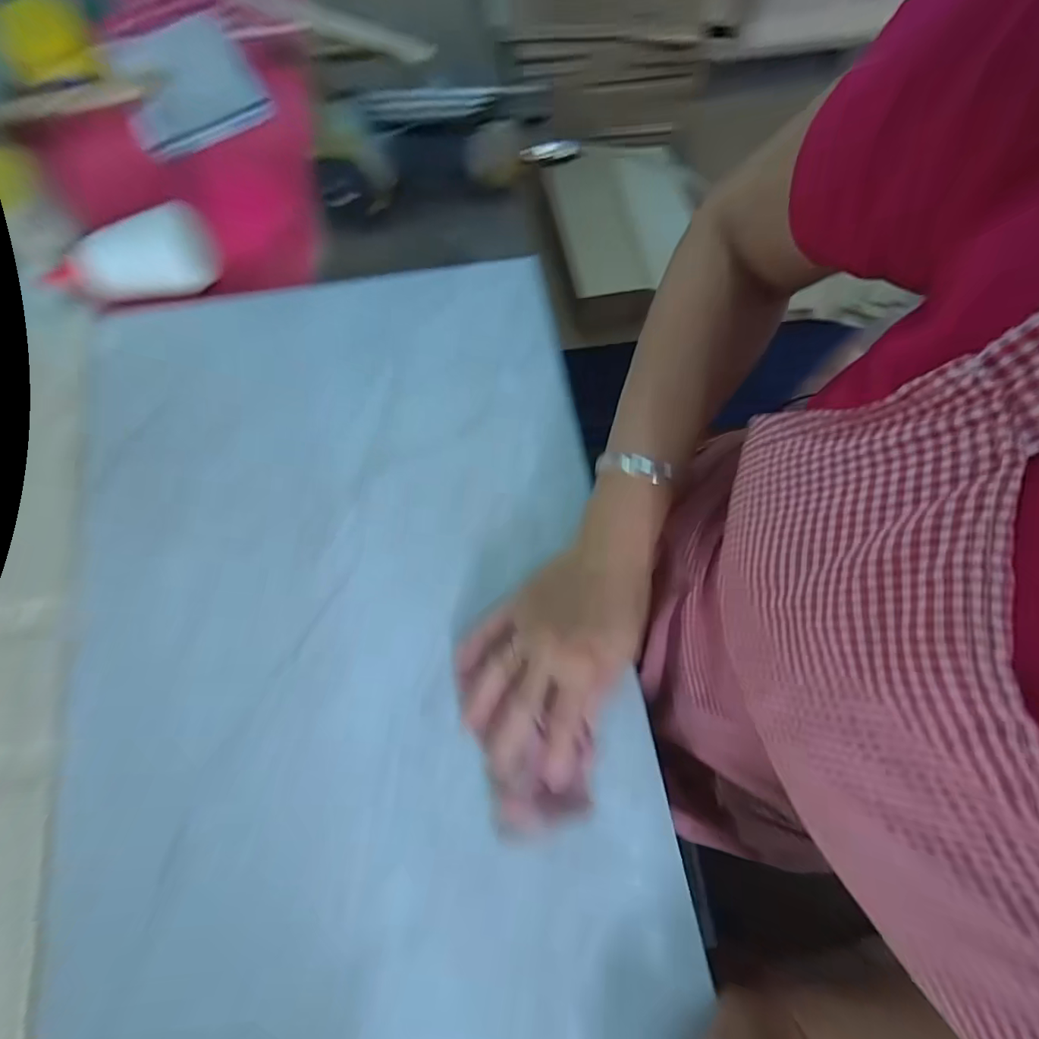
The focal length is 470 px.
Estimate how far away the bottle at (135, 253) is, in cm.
44.3
